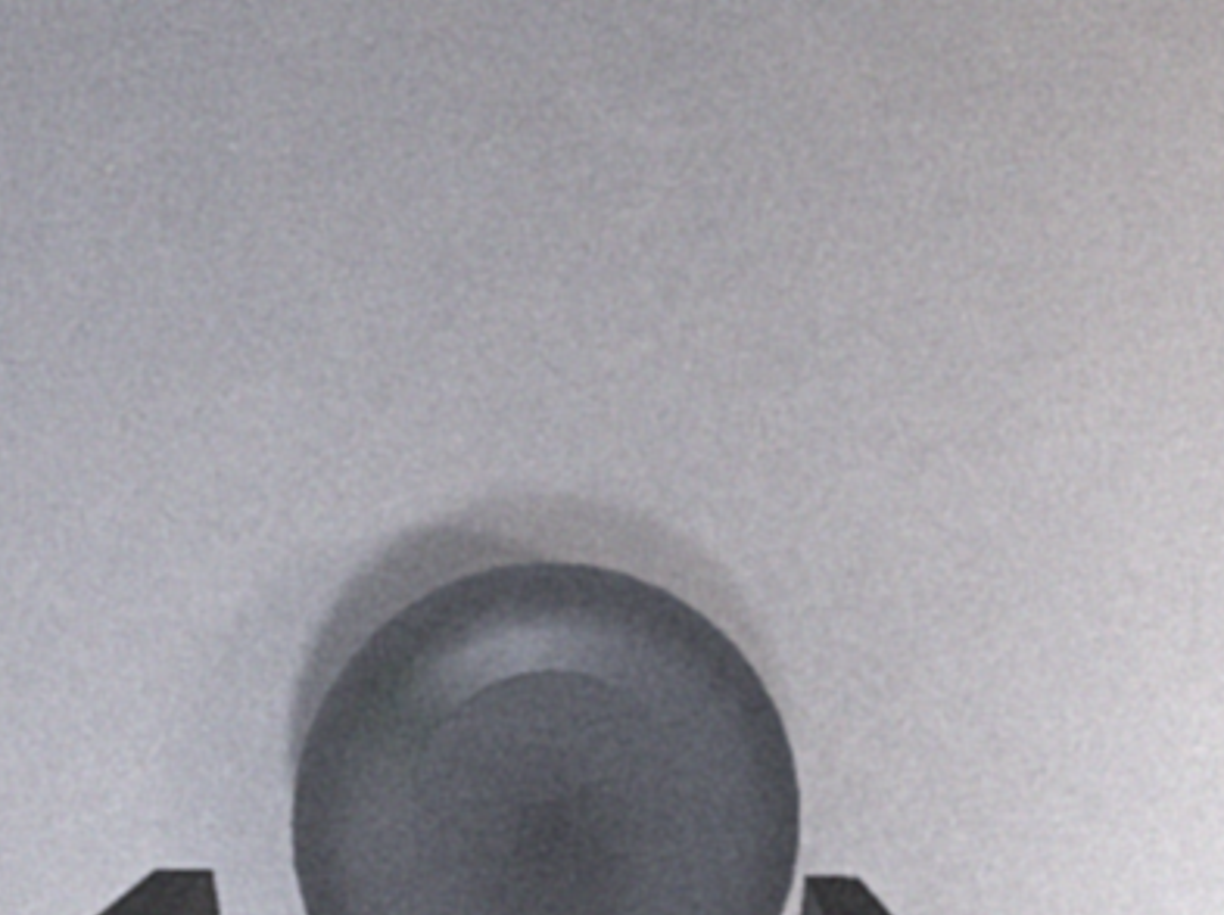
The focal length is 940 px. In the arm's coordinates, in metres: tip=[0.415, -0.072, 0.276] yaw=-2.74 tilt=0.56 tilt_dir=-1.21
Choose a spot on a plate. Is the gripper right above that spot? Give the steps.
Plate: pixel (546, 823)
Spot straight below the gripper: (552, 798)
Error right in the image ≈ -0.002 m
Error up in the image ≈ -0.010 m
Image right, in the arm's axes = (cos(yaw), sin(yaw)) = (cos(-2.74), sin(-2.74)) = (-0.920, -0.391)
Image up, in the arm's axes = (-sin(yaw), cos(yaw)) = (0.391, -0.920)
Move = error right × image right + error up × image up = -0.002 × (-0.920, -0.391) + (-0.010) × (0.391, -0.920) = (-0.002, 0.010) m
New position = tip + move = (0.415, -0.072) + (-0.002, 0.010) = (0.413, -0.062) m
Distance to move = √((-0.002)² + 0.010²) = 0.010 m
Lined up (within 0.02 m)? 0.010 < 0.02, so yes
